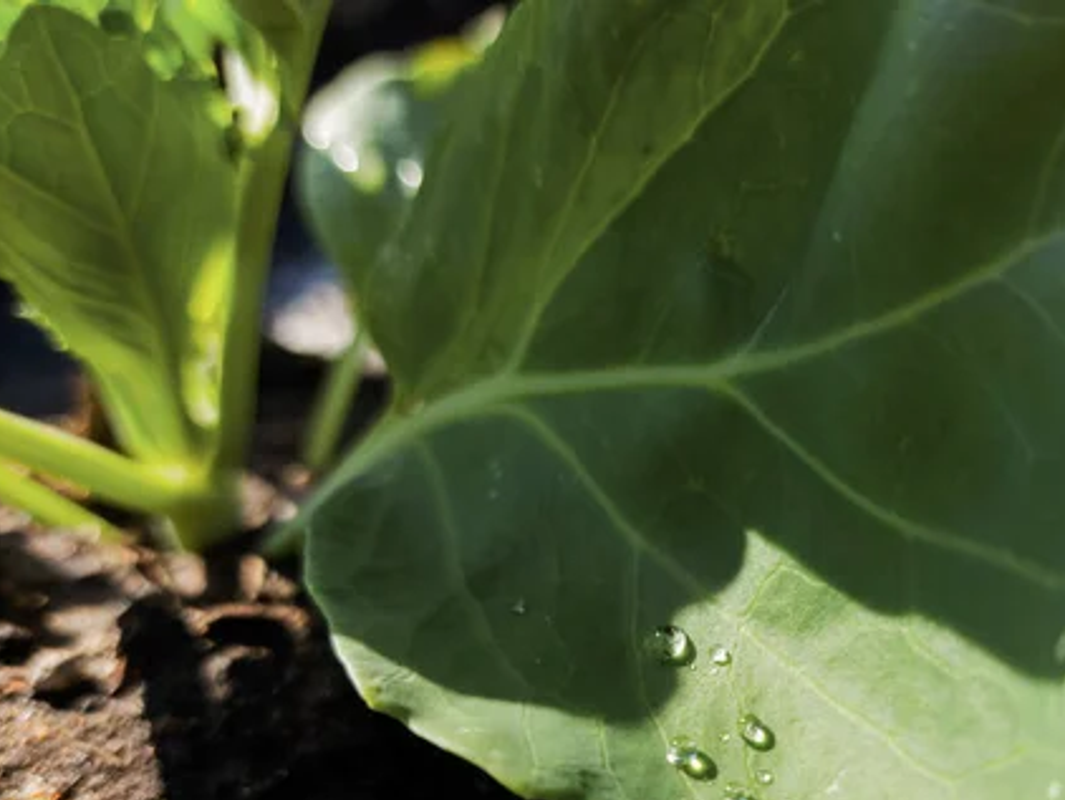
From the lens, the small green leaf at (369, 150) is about 8.6 in away.
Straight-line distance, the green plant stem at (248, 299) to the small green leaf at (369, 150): 1.2 in.
